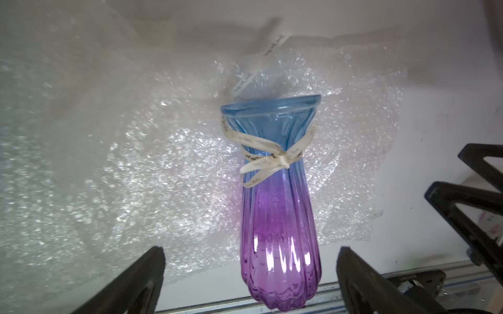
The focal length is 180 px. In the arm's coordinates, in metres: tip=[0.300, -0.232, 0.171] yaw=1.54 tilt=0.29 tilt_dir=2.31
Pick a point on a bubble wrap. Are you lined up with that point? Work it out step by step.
Bubble wrap: at (119, 161)
Spot straight below the gripper: (226, 164)
Offset right in the picture ≈ -0.128 m
Offset up in the picture ≈ 0.011 m
Picture right, in the arm's axes = (cos(yaw), sin(yaw)) = (cos(1.54), sin(1.54)) = (0.031, 1.000)
Picture up, in the arm's axes = (-sin(yaw), cos(yaw)) = (-1.000, 0.031)
Move = offset right * picture right + offset up * picture up = -0.128 * (0.031, 1.000) + 0.011 * (-1.000, 0.031) = (-0.015, -0.128) m
Target = tip + move = (0.300, -0.232) + (-0.015, -0.128) = (0.285, -0.360) m
Distance to move = sqrt((-0.015)^2 + (-0.128)^2) = 0.129 m
Lined up (within 0.02 m)? 0.129 >= 0.02, so no
